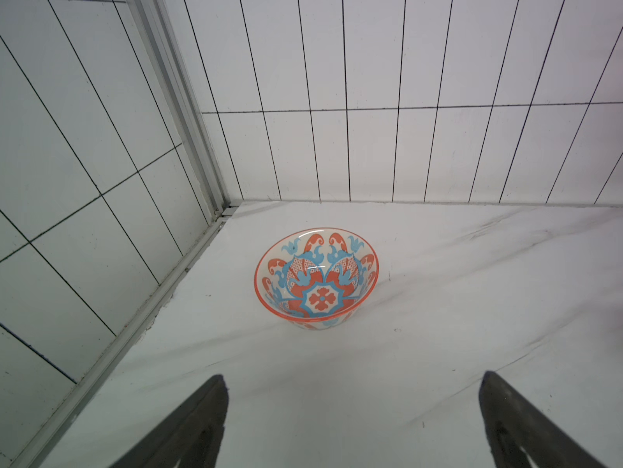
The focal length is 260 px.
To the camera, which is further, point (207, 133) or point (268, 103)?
point (207, 133)

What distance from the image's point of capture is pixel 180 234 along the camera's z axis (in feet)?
1.46

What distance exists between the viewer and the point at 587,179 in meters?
0.35

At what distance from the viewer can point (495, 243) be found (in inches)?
12.61

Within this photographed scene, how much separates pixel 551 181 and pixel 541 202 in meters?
0.04

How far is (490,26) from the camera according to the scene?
0.964 ft

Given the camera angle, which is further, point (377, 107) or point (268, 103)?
point (268, 103)

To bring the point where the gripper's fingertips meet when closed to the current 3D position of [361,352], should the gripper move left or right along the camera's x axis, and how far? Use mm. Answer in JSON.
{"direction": "right", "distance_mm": 35}

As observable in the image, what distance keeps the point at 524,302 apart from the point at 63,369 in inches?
18.75

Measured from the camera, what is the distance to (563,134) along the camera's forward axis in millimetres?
331

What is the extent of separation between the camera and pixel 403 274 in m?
0.30

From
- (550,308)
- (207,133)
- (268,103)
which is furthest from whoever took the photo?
(207,133)

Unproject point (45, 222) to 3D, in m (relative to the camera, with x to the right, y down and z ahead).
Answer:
(-0.254, -0.010, 0.287)

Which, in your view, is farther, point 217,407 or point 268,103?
point 268,103

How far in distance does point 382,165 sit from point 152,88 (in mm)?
342

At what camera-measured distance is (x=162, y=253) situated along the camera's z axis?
413mm

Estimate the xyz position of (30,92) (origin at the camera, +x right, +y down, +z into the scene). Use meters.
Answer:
(-0.250, -0.119, 0.271)

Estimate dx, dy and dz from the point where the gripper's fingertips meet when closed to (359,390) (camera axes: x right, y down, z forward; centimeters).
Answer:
(2.9, 6.9, 11.7)

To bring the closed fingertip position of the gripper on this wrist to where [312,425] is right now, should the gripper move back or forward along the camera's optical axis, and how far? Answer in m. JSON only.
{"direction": "forward", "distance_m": 0.105}

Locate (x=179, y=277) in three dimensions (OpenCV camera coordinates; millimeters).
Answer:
(-178, 56, 385)

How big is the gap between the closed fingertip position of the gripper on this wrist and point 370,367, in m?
0.15

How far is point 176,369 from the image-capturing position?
0.25m

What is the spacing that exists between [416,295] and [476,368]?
8.5cm

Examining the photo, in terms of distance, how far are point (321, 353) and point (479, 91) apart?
368mm

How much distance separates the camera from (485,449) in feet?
0.55

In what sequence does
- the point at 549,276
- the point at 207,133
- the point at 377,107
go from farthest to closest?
1. the point at 207,133
2. the point at 377,107
3. the point at 549,276

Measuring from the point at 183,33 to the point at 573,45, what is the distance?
1.640ft
